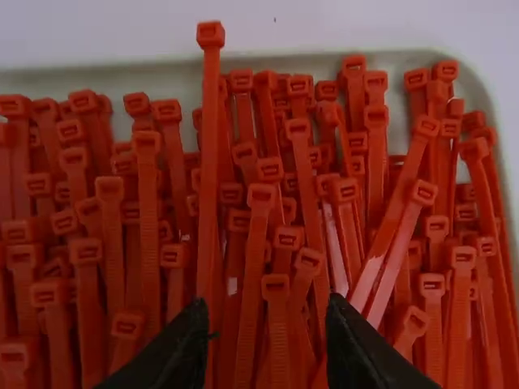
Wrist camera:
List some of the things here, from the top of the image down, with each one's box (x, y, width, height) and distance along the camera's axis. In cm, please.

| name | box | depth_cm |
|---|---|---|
| red cable tie | [339, 55, 28, 77] | 13.1 |
| red cable tie | [69, 89, 42, 86] | 12.0 |
| red cable tie | [0, 95, 32, 124] | 11.6 |
| red cable tie | [31, 98, 30, 79] | 12.0 |
| red cable tie | [363, 105, 25, 122] | 12.3 |
| red cable tie | [350, 116, 90, 196] | 12.3 |
| red cable tie | [132, 131, 29, 208] | 10.7 |
| red cable tie | [59, 147, 31, 58] | 11.5 |
| red cable tie | [95, 177, 30, 146] | 10.6 |
| red cable tie | [366, 179, 72, 149] | 11.5 |
| red cable tie | [234, 183, 43, 205] | 10.8 |
| red cable tie | [424, 215, 26, 57] | 12.3 |
| red cable tie | [69, 237, 38, 150] | 10.2 |
| red cable tie | [6, 244, 39, 92] | 10.3 |
| red cable tie | [444, 246, 32, 141] | 11.8 |
| red cable tie | [418, 273, 27, 113] | 11.9 |
| red cable tie | [261, 274, 29, 115] | 10.6 |
| red cable tie | [30, 279, 45, 110] | 9.9 |
| red cable tie | [392, 306, 37, 57] | 11.4 |
| red cable tie | [109, 310, 36, 64] | 10.3 |

